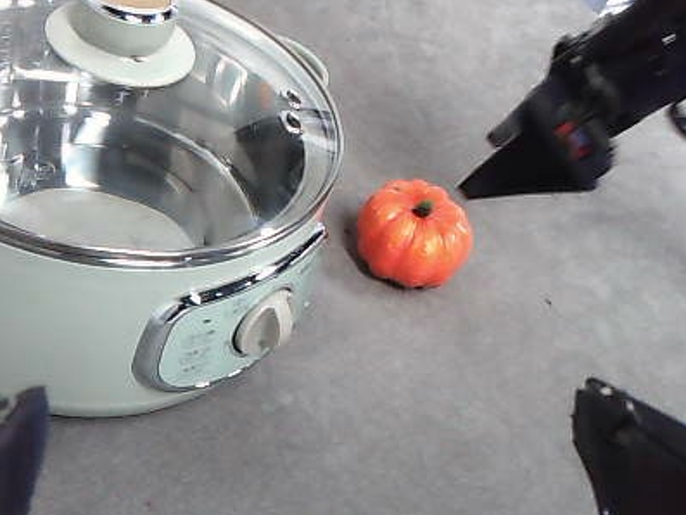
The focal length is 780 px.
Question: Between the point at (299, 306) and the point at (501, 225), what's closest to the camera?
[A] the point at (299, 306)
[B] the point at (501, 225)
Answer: A

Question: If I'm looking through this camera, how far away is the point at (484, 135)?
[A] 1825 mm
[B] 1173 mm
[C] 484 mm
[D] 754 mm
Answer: D

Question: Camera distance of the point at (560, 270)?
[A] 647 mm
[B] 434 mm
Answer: A

